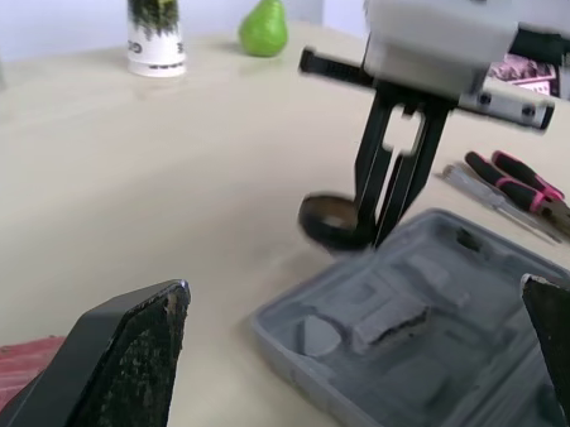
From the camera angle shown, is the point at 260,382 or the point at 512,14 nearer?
the point at 512,14

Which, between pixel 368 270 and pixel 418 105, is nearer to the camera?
pixel 418 105

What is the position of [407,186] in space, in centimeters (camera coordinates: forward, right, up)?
(23.3, 5.8, 1.2)

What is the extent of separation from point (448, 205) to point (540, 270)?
118 mm

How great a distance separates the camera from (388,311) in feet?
0.951

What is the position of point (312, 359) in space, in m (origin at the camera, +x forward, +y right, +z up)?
(0.254, 0.015, -0.076)

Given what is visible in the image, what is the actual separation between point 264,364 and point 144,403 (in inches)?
7.56

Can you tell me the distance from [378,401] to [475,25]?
0.552 feet

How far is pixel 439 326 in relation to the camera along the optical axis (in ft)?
0.925

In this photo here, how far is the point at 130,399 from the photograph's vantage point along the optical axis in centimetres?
7.0

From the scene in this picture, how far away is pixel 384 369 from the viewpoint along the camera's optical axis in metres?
0.252

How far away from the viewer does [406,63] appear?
0.583 ft

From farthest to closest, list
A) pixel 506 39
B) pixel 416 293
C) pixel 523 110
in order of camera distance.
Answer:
1. pixel 416 293
2. pixel 523 110
3. pixel 506 39

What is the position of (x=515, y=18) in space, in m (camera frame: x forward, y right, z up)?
(0.151, 0.071, 0.060)

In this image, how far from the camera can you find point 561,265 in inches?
12.95

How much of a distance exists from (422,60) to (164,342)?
0.135 metres

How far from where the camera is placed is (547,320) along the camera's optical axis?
0.300 ft

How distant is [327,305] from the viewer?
29.2cm

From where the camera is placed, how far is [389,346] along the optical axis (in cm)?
26.7

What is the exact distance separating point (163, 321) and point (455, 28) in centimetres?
12.5

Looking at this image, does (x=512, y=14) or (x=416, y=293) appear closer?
(x=512, y=14)

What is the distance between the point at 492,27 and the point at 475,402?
170mm

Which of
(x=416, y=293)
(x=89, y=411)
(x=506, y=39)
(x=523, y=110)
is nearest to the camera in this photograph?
(x=89, y=411)
